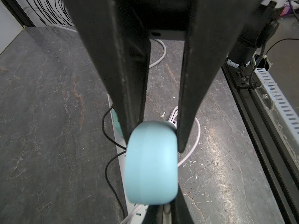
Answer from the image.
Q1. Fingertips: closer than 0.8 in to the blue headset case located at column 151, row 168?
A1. No.

